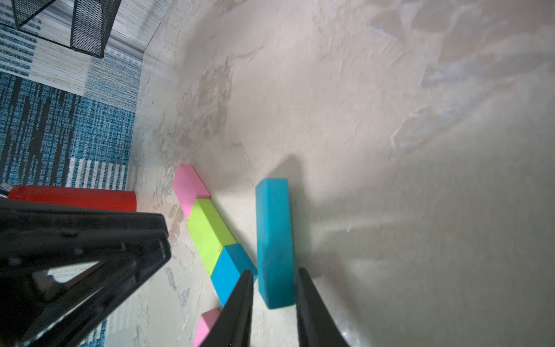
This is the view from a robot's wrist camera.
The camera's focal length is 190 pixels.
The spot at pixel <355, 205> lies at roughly ten centimetres from the camera.
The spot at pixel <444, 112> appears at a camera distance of eight centimetres.
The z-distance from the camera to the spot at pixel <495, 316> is six centimetres.
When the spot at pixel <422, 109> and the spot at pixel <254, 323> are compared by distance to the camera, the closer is the spot at pixel <422, 109>.
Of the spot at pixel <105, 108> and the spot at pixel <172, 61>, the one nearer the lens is the spot at pixel <172, 61>.
